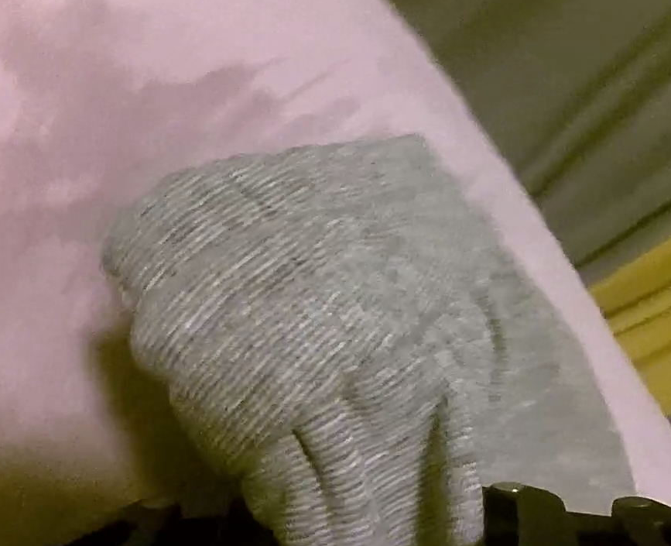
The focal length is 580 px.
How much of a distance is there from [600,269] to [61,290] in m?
1.020

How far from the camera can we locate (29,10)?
23.8cm

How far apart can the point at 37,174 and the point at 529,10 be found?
94.5cm

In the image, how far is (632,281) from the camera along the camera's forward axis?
0.988 metres

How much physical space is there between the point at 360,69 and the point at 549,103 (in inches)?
28.03

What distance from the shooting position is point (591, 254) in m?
1.015

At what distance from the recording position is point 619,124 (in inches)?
35.59

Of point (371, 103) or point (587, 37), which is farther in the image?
point (587, 37)

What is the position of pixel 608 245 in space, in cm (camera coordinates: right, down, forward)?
(49.8, -5.9, 99.1)

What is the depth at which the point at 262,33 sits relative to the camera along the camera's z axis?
0.331 meters

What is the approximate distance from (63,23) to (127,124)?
0.244 feet

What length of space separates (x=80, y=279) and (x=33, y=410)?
0.050 m

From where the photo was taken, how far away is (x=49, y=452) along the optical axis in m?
0.155

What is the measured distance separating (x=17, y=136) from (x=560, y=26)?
36.94 inches

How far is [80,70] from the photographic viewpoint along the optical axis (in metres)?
0.238

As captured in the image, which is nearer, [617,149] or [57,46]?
[57,46]

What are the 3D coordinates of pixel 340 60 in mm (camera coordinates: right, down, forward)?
(1, -137, 362)

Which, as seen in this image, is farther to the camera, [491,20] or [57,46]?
[491,20]

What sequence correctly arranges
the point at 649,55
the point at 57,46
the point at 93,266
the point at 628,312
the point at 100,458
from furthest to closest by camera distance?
the point at 628,312, the point at 649,55, the point at 57,46, the point at 93,266, the point at 100,458

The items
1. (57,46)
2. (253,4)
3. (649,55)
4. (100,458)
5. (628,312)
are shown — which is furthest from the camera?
(628,312)

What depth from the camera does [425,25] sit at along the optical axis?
1.026 m

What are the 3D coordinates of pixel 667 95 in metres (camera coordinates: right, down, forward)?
(0.547, -0.313, 0.838)

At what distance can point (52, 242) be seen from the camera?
0.627 ft
